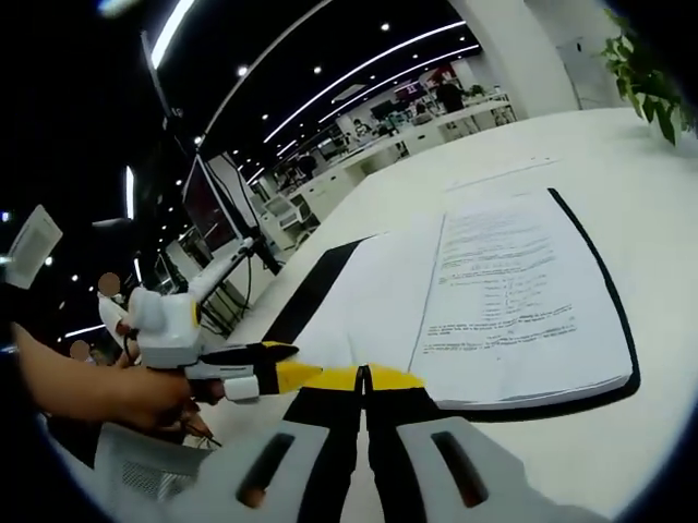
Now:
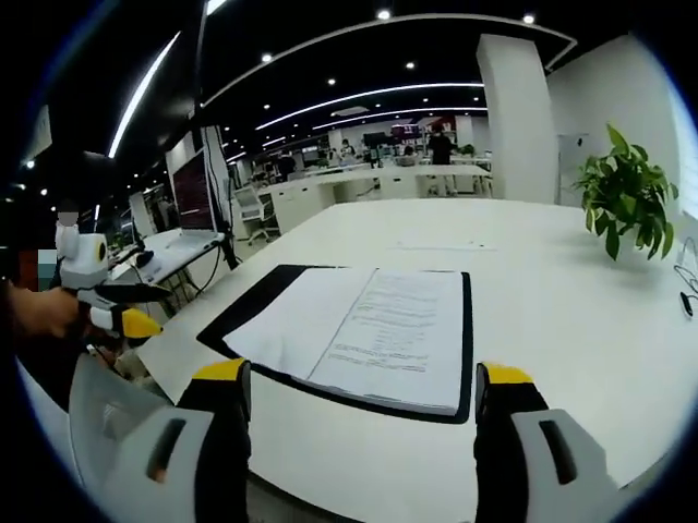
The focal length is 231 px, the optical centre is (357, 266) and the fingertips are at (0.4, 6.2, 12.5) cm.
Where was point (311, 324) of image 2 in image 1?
[384, 307]
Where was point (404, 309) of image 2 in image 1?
[503, 250]
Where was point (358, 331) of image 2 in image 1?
[455, 298]
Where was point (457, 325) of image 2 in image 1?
[582, 250]
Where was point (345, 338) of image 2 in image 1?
[440, 314]
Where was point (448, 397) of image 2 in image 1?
[623, 361]
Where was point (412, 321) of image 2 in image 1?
[523, 263]
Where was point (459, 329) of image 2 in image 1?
[588, 255]
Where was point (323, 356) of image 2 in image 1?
[415, 352]
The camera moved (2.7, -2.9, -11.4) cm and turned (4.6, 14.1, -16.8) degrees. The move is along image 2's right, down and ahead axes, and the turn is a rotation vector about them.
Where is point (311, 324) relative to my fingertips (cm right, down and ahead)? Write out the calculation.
In image 1: (384, 307)
Lens distortion: small
With the camera's turn undone = (384, 307) rotated by (-4.6, -14.1, 16.8) degrees = (311, 325)
Disparity in y = 325 - 324 = 1 px, too small to triangulate
Depth by eye ~ 36.8 cm
Right of the camera ~ -7.7 cm
Down from the camera ~ 9.5 cm
From the fingertips = (right, down, depth) - fingertips = (-7.7, 9.5, 36.8) - (0.4, 6.2, 12.5) = (-8.1, 3.3, 24.3) cm
Between the fingers? no
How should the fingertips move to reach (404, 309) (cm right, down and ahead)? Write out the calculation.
In image 1: (503, 250)
Lens distortion: too large to triangulate
Depth by eye ~ 36.1 cm
Right of the camera ~ 7.4 cm
Down from the camera ~ 6.9 cm
From the fingertips = (right, down, depth) - fingertips = (7.4, 6.9, 36.1) - (0.4, 6.2, 12.5) = (7.0, 0.7, 23.6) cm
Between the fingers? no
